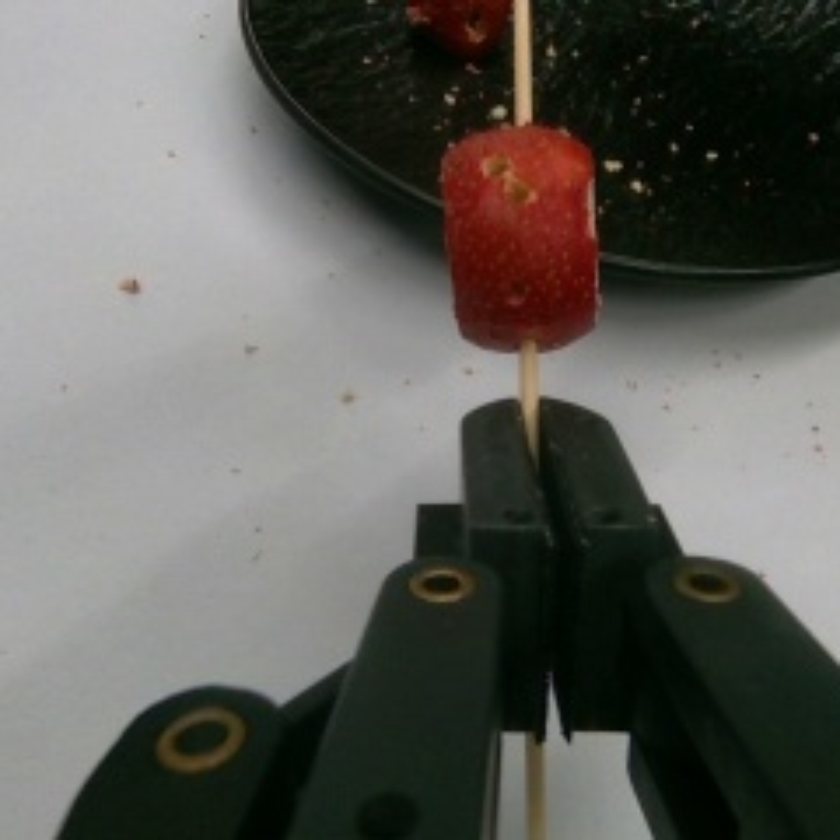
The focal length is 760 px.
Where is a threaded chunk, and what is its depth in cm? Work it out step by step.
Position in the image: (516, 239)
Edges: (515, 127), (524, 340)
Size in pixels = √((524 − 515)² + (340 − 127)²) = 213 px
Actual size ≈ 2.4 cm
Distance = focal length × actual size / size in pixels = 760 × 2.4 / 213 = 8.6 cm
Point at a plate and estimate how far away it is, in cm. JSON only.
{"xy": [761, 120], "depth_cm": 22.3}
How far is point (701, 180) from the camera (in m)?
0.20
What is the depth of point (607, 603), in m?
0.07
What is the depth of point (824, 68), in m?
0.24
